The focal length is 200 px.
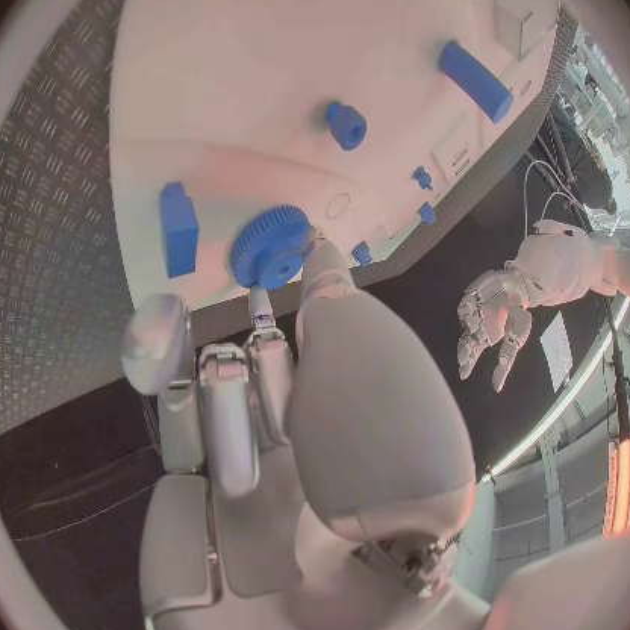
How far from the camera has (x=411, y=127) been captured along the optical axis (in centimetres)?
11.2

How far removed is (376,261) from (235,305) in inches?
11.22

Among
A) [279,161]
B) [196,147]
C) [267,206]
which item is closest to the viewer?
[196,147]

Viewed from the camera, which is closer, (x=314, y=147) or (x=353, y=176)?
(x=314, y=147)

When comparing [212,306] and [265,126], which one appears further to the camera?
[212,306]

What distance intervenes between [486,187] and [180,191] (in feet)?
2.29

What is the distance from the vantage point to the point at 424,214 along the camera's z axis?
10.25 inches

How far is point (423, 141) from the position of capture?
5.25 inches

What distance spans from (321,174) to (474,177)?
408 millimetres

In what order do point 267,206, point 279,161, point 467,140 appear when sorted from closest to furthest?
point 279,161
point 267,206
point 467,140

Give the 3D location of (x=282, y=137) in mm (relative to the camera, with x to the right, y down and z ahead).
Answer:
(-15, -63, 77)

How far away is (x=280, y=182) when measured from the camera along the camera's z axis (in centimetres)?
10.2

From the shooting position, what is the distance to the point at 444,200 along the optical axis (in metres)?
0.32

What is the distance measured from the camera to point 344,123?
2.67 inches

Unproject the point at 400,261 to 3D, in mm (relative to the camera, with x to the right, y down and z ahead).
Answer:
(234, -119, 522)

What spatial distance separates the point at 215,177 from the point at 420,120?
5.37 inches

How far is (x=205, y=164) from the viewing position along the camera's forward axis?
0.07 metres

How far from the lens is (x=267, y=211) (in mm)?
114

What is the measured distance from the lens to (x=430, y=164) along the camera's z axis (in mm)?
172

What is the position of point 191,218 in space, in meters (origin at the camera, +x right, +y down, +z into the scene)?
(-0.044, -0.028, 0.062)

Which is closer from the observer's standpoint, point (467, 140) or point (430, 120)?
point (430, 120)

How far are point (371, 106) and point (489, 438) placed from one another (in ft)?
4.23

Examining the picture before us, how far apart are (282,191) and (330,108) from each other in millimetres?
48
